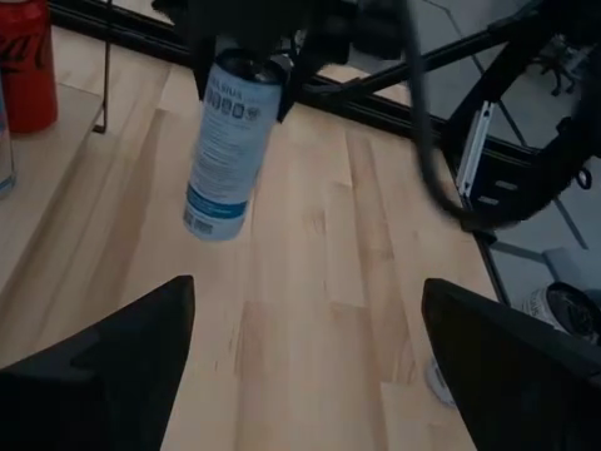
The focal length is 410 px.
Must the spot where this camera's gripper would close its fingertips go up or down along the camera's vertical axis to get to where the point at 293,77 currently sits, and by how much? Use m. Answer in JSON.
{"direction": "up", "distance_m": 0.121}

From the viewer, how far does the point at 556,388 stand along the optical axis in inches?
2.66

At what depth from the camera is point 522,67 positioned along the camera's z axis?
618mm

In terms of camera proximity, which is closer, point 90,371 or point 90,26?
point 90,371

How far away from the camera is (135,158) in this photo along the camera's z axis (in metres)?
0.45

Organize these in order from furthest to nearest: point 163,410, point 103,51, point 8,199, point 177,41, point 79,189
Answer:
point 177,41, point 103,51, point 79,189, point 8,199, point 163,410

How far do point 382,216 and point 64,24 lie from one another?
51.9 cm

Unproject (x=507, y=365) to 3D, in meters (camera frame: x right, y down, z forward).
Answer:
(0.040, 0.027, 0.079)

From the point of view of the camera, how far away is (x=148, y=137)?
482 mm

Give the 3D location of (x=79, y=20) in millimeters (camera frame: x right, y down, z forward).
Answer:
(-311, -288, 554)

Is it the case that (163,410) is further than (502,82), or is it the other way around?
(502,82)

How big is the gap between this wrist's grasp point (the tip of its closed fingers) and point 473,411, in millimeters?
44

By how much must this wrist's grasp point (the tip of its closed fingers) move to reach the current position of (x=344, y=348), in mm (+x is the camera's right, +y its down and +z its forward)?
(38, 102, 293)

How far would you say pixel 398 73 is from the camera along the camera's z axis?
622mm

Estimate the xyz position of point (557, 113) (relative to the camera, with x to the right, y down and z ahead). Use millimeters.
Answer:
(2250, -982, 3629)

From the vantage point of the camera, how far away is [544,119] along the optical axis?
3.42m

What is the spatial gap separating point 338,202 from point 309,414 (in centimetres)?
27.4

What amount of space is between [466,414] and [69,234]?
1.222 ft

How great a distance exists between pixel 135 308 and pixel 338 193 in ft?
1.58

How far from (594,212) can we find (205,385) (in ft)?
10.36

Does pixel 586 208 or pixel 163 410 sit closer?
pixel 163 410

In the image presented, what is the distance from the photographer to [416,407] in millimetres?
391

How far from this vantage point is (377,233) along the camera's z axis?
1.733 feet

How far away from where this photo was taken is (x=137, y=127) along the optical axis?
48.5 cm

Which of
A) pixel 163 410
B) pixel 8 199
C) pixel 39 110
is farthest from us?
pixel 39 110

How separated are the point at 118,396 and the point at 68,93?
1.459 ft

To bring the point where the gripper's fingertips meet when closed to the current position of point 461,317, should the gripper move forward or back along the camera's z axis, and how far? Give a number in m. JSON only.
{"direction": "back", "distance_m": 0.017}
